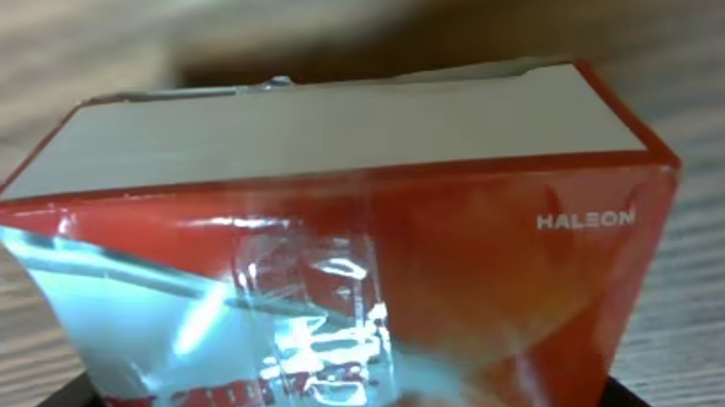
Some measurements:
which is deeper the spot at pixel (11,310) or the spot at pixel (110,135)
A) the spot at pixel (110,135) B) the spot at pixel (11,310)
Answer: B
Which lies at the greater depth: the spot at pixel (578,298) or the spot at pixel (674,140)?
A) the spot at pixel (578,298) B) the spot at pixel (674,140)
Answer: B
From this vantage point, how far off is the spot at pixel (433,374)?
A) 6.2 centimeters B) 9.8 centimeters
Answer: A
From the camera, how far is the spot at pixel (61,399)?
A) 7.1 centimeters B) 12.7 centimeters
Answer: A
Check whether the distance from the camera to the spot at pixel (514,268) is below 2 centimeters.
A) Yes B) No
Answer: B
